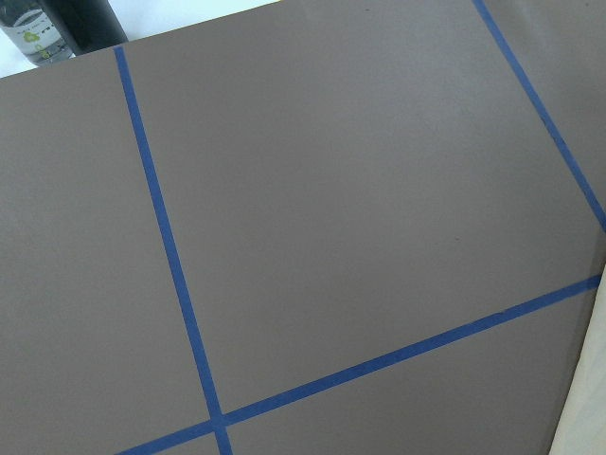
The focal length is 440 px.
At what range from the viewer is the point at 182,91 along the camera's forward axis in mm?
464

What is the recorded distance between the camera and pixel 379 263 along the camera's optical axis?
1.348 feet

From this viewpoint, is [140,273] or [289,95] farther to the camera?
[289,95]

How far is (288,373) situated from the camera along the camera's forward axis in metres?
0.382

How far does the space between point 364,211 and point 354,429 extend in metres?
0.194

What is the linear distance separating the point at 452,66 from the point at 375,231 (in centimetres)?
20.7

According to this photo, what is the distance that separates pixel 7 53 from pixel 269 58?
373 mm

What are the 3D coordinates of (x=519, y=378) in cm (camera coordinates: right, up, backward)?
(18.7, -12.9, -38.2)

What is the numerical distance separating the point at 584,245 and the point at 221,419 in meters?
0.370

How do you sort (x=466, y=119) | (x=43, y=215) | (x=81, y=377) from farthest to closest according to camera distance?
(x=466, y=119) > (x=43, y=215) > (x=81, y=377)

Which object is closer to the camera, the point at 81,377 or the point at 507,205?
the point at 81,377

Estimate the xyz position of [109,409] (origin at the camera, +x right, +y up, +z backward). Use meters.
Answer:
(-0.165, -0.152, -0.372)

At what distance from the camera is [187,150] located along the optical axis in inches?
17.49

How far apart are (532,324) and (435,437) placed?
0.133m

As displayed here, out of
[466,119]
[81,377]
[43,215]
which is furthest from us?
[466,119]

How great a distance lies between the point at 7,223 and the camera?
42.0cm

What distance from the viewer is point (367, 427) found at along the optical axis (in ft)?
1.212

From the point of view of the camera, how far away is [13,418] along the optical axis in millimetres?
369

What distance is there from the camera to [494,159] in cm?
44.3

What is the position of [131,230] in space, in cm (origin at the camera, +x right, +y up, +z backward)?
(-16.4, -0.1, -41.9)

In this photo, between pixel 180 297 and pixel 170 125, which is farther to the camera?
pixel 170 125

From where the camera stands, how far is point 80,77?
46.7cm

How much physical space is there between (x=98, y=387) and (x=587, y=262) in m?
0.457
